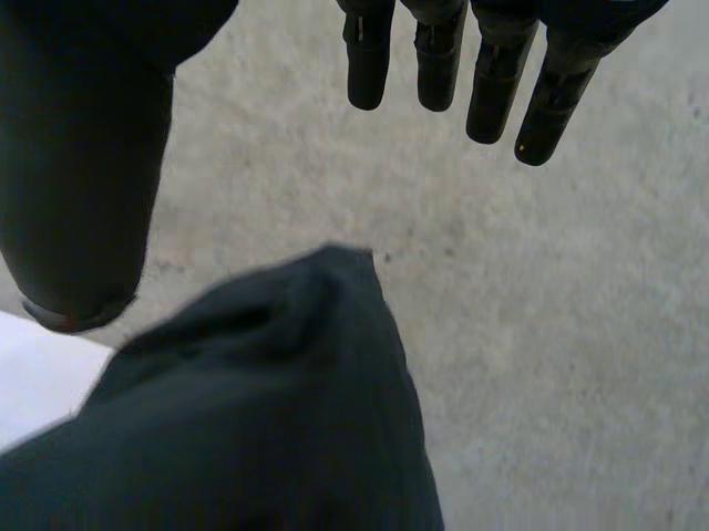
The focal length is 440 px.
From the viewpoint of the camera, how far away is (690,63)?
0.514 metres

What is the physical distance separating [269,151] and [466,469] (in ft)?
1.532

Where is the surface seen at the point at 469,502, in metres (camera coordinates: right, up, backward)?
(0.155, -0.316, -0.567)

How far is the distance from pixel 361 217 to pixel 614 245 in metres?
0.319

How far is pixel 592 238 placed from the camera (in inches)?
21.15

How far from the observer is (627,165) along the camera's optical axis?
1.733ft

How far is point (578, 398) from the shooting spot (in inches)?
22.21

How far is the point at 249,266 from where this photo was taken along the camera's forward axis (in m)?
0.502

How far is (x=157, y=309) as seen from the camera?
49.6 cm

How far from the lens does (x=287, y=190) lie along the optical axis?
1.628 ft

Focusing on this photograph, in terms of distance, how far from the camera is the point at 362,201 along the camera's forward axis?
19.93 inches

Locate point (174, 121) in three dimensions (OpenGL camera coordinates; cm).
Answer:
(-19.2, 15.4, -47.5)

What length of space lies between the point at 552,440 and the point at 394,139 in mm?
437

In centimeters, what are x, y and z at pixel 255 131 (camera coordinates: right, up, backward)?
(-10.6, 14.6, -48.5)

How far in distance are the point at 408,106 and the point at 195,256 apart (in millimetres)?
296

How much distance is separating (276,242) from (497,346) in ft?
0.988

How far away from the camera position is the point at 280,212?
0.498m

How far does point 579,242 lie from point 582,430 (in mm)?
250
